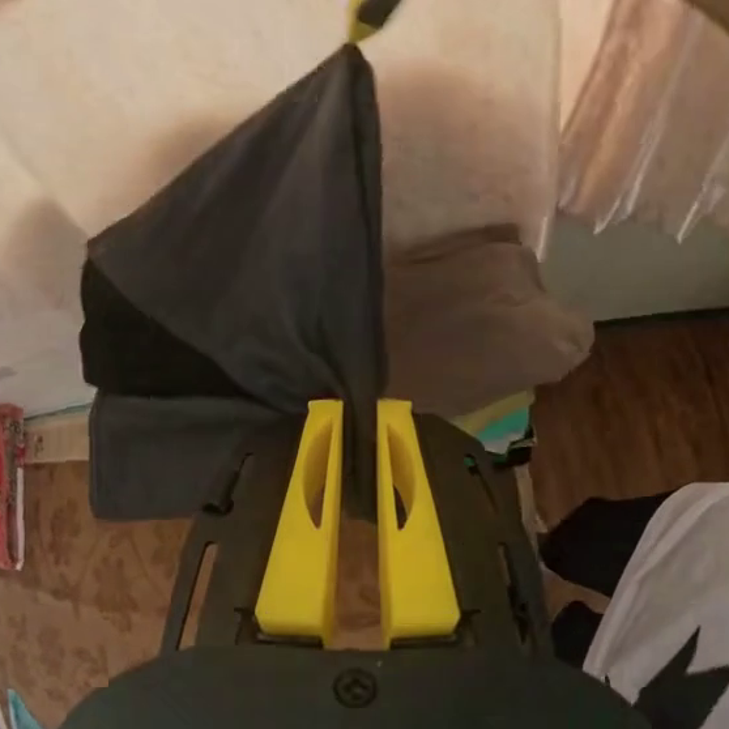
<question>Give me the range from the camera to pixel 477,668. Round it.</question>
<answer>Around 4 cm.</answer>
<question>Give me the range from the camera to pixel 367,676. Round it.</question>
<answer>Around 4 cm.</answer>
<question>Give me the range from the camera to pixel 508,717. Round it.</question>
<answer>Around 4 cm.</answer>
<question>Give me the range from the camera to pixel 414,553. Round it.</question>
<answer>Around 7 cm.</answer>
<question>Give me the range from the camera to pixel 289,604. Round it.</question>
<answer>Around 6 cm.</answer>
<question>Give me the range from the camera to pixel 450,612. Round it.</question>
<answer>Around 6 cm.</answer>
